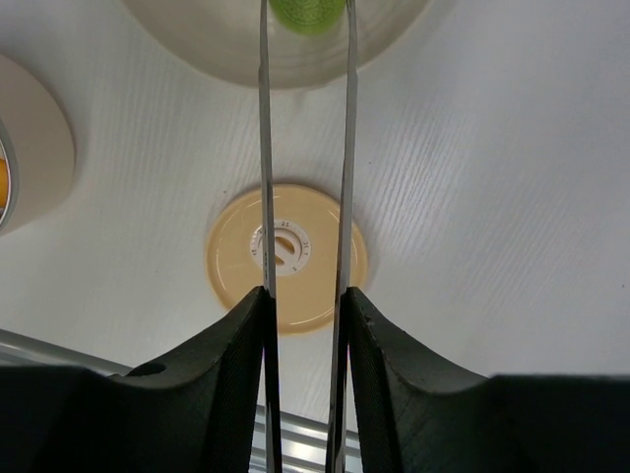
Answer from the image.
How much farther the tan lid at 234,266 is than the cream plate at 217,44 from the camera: 5.1 centimeters.
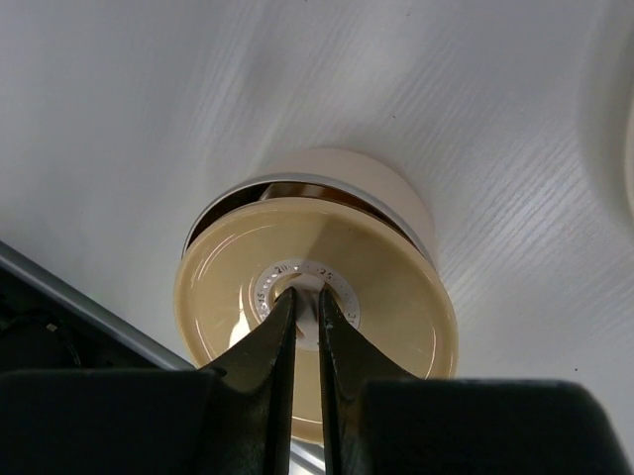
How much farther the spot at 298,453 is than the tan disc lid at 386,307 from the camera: 16.1 centimeters.
